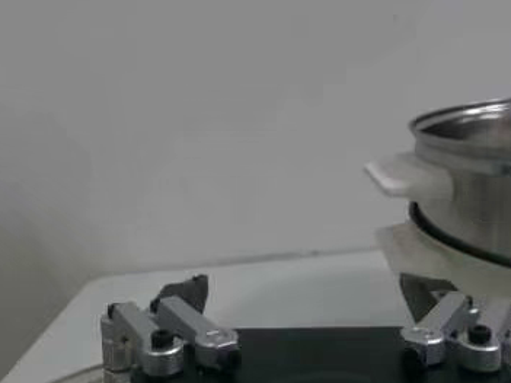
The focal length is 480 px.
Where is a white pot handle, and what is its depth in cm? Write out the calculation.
Position in the image: (403, 176)
Endpoints: (370, 176), (450, 176)
Apparent span = 450 - 370 = 80 px
Real span ≈ 5.8 cm
Distance = focal length × real span / apparent span = 480 × 5.8 / 80 = 34.8 cm
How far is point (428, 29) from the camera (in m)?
0.64
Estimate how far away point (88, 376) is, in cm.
47.4
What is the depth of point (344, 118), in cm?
67.0
